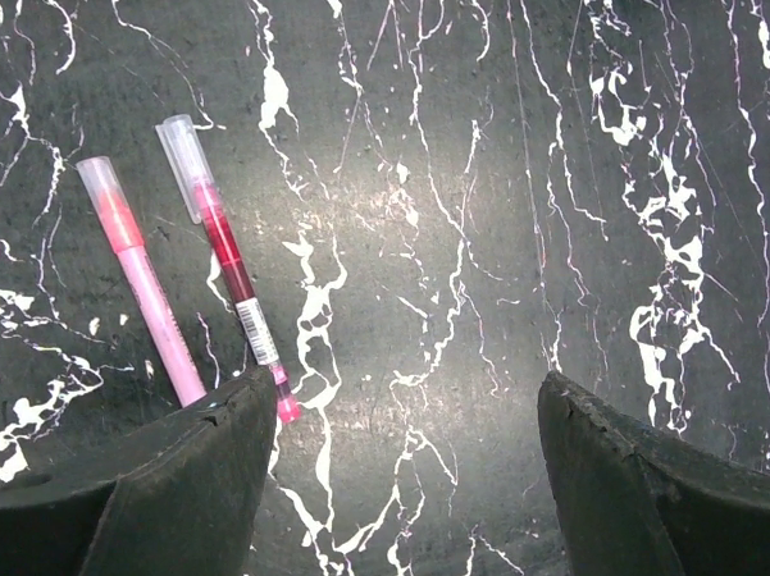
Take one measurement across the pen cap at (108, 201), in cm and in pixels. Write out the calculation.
Actual span ≈ 3.9 cm
Opposite edges: (91, 158), (128, 248)
Span in the image = √((128 − 91)² + (248 − 158)²) = 97 px
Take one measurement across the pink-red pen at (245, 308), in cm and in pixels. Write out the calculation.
Actual span ≈ 14.1 cm
Opposite edges: (171, 118), (290, 421)
Span in the image = √((290 − 171)² + (421 − 118)²) = 326 px
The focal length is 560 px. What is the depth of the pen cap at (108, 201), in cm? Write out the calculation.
Distance = focal length × actual span / span in the image = 560 × 3.9 / 97 = 22.5 cm
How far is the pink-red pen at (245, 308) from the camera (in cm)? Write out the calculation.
Distance = focal length × actual span / span in the image = 560 × 14.1 / 326 = 24.2 cm
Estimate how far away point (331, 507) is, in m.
0.268
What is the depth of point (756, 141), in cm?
33.8
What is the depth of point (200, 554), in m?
0.095
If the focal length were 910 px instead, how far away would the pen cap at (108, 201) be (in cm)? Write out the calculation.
Distance = focal length × actual span / span in the image = 910 × 3.9 / 97 = 36.6 cm
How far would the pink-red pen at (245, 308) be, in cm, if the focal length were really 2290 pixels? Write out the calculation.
Distance = focal length × actual span / span in the image = 2290 × 14.1 / 326 = 99.0 cm
